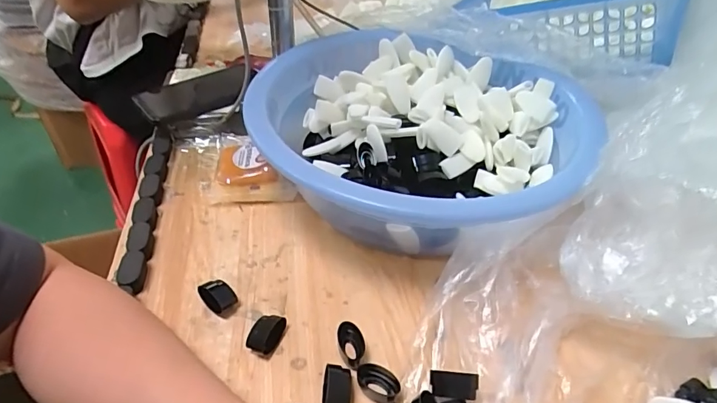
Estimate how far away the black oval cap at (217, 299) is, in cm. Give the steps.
Edge pixels: (206, 282), (226, 311)
True size ≈ 3.0 cm
Apparent size = √((226 − 206)² + (311 − 282)²) = 35 px
Focal length ≈ 450 px
Depth = focal length × true size / apparent size = 450 × 3.0 / 35 = 38.6 cm
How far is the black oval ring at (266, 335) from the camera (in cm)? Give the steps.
Edge pixels: (275, 315), (257, 352)
True size ≈ 3.3 cm
Apparent size = √((275 − 257)² + (352 − 315)²) = 41 px
Depth = focal length × true size / apparent size = 450 × 3.3 / 41 = 36.2 cm
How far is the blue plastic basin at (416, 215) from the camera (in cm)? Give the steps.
Edge pixels: (244, 100), (585, 181)
True size ≈ 37.2 cm
Apparent size = √((585 − 244)² + (181 − 100)²) = 350 px
Depth = focal length × true size / apparent size = 450 × 37.2 / 350 = 47.8 cm
